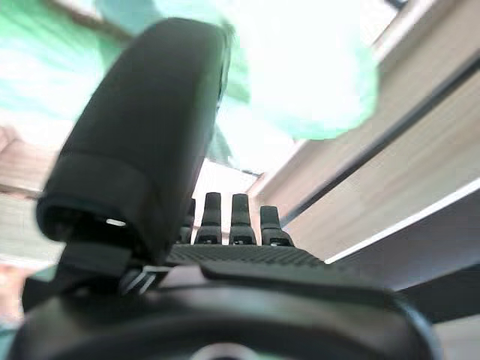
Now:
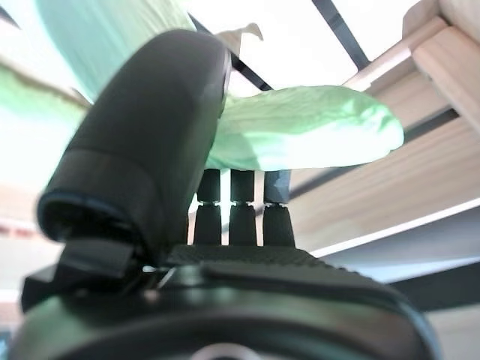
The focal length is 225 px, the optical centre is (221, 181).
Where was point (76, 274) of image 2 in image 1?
on the gripper
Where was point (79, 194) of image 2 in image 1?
on the gripper
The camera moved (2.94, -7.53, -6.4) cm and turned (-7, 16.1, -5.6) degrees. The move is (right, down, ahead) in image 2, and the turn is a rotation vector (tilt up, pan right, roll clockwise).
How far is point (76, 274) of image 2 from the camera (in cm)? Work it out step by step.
In image 1: it moves with the camera, so can't triangulate
Estimated depth ~ 4.8 cm
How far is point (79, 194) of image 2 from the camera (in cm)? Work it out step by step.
In image 1: it moves with the camera, so can't triangulate
Estimated depth ~ 4.7 cm
